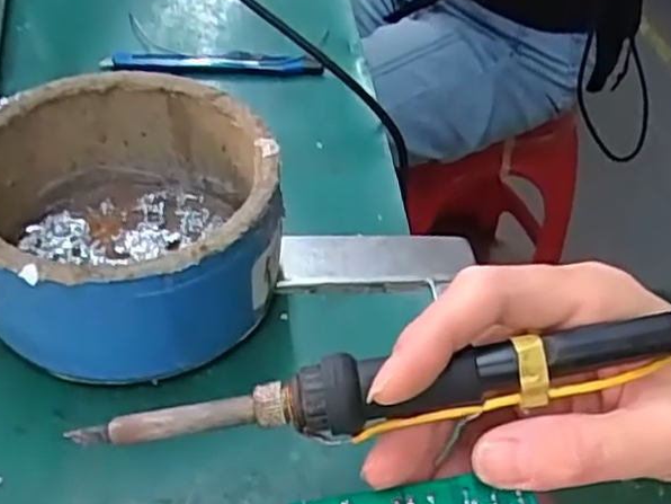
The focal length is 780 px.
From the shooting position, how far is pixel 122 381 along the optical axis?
0.983 feet

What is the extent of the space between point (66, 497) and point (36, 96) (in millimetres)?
160

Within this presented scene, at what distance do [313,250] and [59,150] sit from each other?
12.1 cm

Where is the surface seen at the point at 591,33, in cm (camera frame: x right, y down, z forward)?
(30.9, -26.3, 92.3)

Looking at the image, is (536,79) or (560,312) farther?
(536,79)

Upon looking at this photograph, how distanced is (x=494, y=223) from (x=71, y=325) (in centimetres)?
136.8

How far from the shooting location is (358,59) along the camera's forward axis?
506 millimetres

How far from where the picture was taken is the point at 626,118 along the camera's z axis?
1.195 meters

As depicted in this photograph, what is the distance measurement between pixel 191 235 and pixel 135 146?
0.049 m

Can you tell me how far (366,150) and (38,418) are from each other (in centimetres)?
22.2

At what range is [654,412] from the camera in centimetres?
21.7

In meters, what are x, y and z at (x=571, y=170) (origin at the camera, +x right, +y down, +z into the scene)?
(0.362, -0.124, 1.177)

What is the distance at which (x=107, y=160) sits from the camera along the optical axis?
0.367 m

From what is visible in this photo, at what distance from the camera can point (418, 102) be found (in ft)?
2.938

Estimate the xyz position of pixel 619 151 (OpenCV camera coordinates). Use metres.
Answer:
(0.463, -0.163, 1.246)

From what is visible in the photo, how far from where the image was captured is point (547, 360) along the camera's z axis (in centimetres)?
21.9

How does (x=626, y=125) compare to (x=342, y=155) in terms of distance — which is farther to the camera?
(x=626, y=125)

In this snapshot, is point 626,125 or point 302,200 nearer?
point 302,200

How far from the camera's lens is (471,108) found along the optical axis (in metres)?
0.938

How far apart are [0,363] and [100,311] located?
0.232ft

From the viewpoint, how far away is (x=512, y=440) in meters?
0.219

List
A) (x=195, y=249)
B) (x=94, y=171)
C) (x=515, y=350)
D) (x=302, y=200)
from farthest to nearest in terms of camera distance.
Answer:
(x=302, y=200) → (x=94, y=171) → (x=195, y=249) → (x=515, y=350)

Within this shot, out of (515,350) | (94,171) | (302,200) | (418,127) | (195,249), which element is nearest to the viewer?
(515,350)
